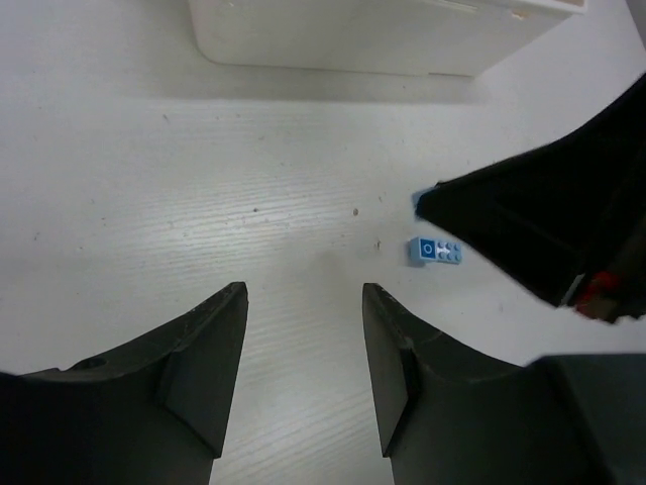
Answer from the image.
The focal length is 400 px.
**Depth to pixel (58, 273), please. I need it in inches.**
Around 7.3 in.

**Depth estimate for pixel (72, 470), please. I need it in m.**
I'd estimate 0.052 m.

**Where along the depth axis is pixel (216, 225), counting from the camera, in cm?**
22.4 cm.

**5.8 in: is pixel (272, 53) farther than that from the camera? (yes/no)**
yes

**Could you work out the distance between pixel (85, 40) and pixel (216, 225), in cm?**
About 12.5 cm, straight-line.

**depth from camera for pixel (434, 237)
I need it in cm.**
29.5 cm or so.

